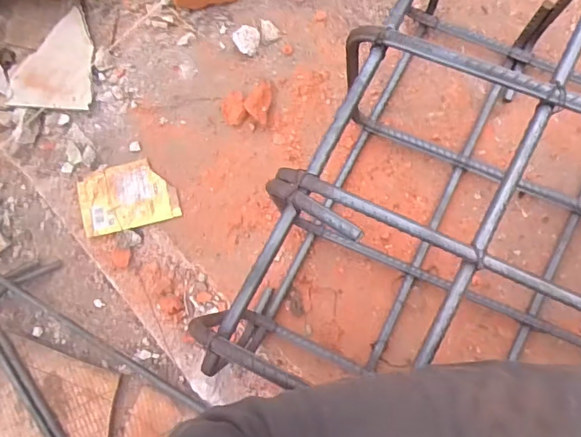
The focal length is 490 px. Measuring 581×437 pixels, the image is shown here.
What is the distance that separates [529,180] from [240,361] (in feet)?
1.182

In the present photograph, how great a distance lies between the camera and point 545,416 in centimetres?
21.2

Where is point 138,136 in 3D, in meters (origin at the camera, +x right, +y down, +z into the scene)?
(-0.168, -0.090, 0.541)

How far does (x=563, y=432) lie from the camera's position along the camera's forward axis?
21.0 centimetres

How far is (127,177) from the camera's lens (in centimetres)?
53.5

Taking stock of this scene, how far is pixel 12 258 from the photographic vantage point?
53.0cm

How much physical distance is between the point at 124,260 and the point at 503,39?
46.9 cm

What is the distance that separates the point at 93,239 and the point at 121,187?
63 mm

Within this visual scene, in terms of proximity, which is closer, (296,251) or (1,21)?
(296,251)

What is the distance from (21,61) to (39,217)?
18.0 cm

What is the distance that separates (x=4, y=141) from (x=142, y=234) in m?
0.183

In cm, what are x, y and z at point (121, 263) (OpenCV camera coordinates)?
(-17.8, 4.8, 52.0)

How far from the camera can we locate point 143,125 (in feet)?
1.780

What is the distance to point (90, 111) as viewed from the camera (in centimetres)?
54.1

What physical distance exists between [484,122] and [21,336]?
535 millimetres

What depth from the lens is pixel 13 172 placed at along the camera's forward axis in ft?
1.774

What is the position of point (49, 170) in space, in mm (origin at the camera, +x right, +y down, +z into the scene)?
(-267, -53, 545)

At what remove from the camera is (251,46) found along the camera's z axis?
53.1 centimetres

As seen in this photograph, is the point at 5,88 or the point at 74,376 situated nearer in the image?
the point at 74,376

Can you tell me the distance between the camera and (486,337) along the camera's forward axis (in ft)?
1.576

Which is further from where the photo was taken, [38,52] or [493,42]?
[38,52]
